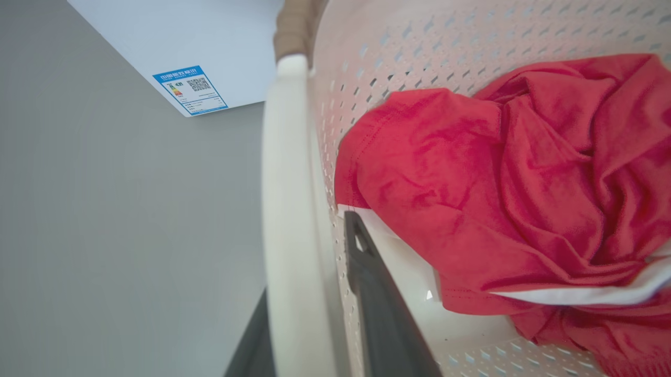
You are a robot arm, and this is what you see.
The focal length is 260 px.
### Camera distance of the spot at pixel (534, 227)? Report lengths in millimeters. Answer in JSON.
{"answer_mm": 177}

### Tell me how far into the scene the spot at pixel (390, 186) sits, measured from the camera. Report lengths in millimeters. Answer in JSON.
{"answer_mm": 187}

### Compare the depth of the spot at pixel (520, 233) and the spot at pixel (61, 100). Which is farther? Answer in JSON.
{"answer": "spot at pixel (61, 100)"}

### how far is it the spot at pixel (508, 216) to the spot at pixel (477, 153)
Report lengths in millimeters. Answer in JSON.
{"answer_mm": 54}

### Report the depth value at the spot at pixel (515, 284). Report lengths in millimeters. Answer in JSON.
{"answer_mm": 171}

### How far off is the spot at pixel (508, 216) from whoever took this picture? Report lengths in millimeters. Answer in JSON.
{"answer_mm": 189}

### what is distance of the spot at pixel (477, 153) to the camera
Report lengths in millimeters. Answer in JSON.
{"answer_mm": 204}

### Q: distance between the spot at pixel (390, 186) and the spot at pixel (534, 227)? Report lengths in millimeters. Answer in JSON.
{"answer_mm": 105}

